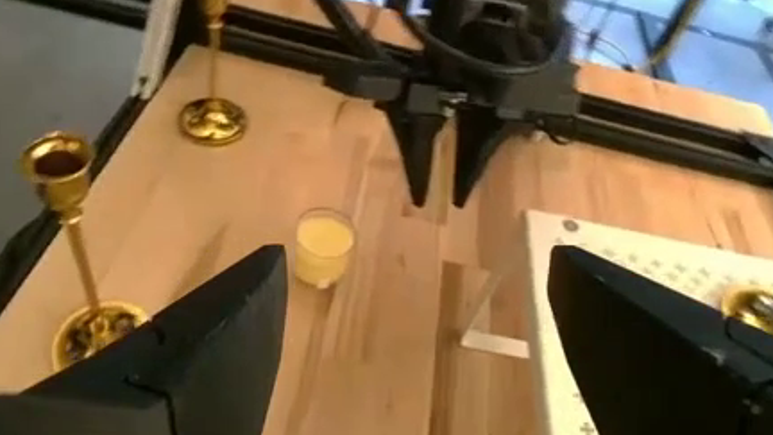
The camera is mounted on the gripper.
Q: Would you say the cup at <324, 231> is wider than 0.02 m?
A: yes
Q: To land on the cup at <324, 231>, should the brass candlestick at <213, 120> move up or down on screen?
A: down
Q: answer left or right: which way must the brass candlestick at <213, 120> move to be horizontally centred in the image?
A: right
